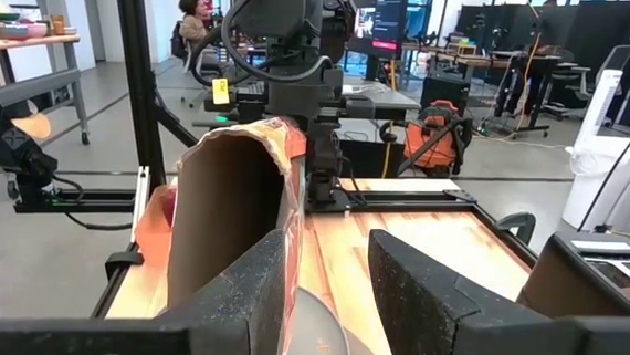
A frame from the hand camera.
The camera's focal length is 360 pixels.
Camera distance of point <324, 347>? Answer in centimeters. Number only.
46.9

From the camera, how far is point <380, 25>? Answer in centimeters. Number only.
116.7

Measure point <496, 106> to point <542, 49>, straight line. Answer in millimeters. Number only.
766

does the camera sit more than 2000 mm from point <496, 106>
Yes

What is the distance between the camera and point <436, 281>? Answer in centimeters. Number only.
7.3

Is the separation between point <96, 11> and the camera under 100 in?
No

